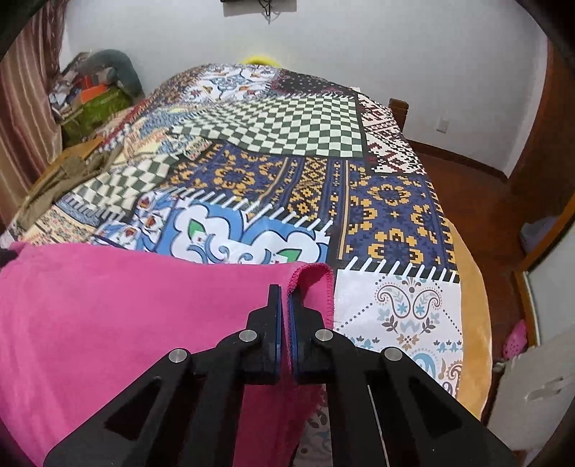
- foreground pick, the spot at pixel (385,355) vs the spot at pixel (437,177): the spot at pixel (385,355)
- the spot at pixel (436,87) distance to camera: 886mm
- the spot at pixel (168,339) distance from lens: 104mm
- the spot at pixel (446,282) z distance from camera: 125mm
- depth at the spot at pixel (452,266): 131mm
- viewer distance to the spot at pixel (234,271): 132mm
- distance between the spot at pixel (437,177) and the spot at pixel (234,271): 1517mm
